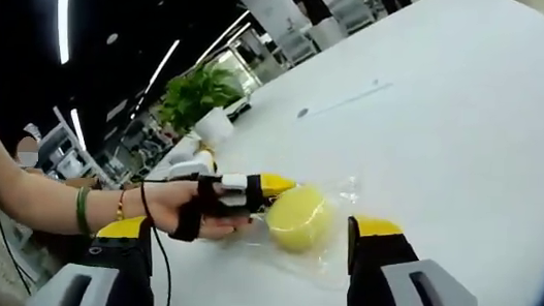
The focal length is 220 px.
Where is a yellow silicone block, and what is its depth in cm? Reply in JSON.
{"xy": [299, 220], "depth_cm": 21.4}
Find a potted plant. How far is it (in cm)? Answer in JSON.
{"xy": [198, 94], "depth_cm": 83.0}
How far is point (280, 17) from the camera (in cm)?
494.2
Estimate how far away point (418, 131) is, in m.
0.23
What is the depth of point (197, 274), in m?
0.29
